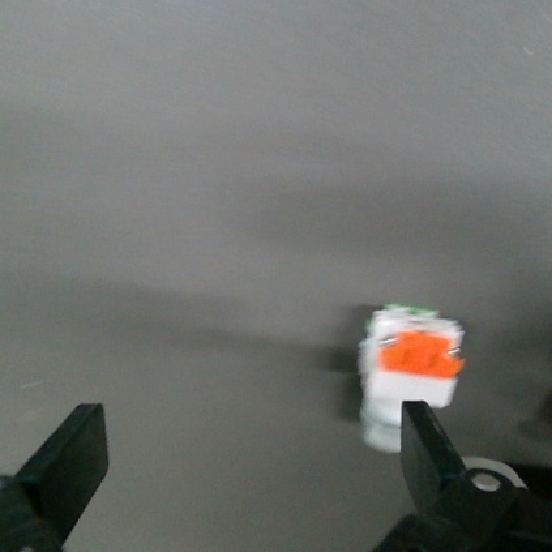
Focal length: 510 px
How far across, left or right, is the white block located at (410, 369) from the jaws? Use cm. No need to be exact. Right: 6cm
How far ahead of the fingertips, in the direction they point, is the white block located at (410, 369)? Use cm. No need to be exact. About 6cm
